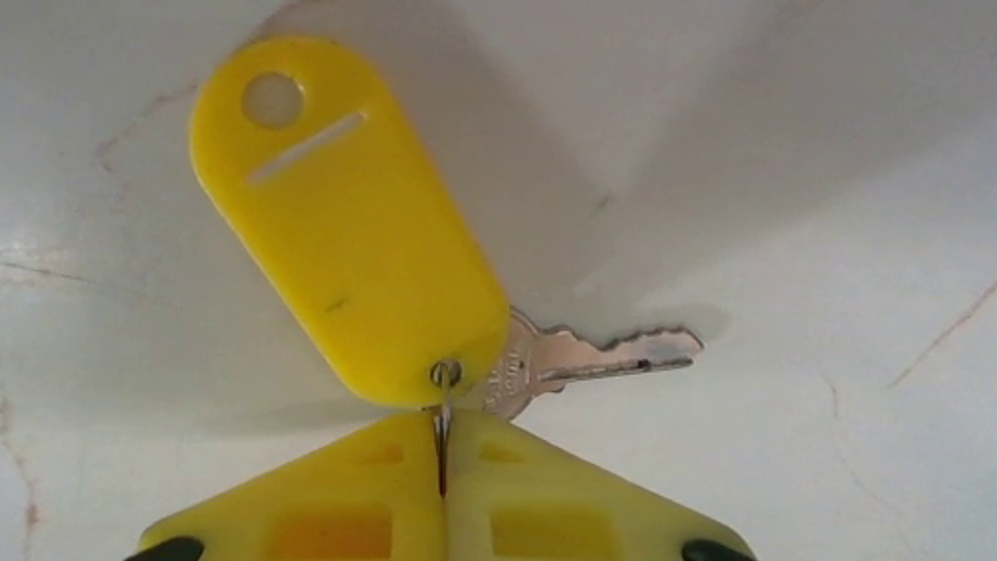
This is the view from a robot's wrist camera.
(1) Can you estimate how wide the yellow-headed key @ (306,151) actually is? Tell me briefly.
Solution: Somewhere near 2.2 cm.
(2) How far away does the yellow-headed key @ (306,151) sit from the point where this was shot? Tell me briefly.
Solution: Looks like 8.2 cm.
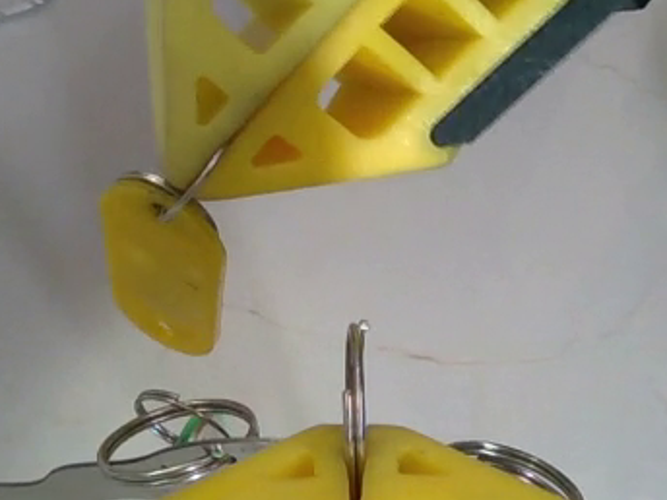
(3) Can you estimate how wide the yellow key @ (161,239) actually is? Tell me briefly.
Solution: Somewhere near 1.9 cm.
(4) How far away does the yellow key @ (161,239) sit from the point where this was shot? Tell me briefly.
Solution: Looks like 11.3 cm.
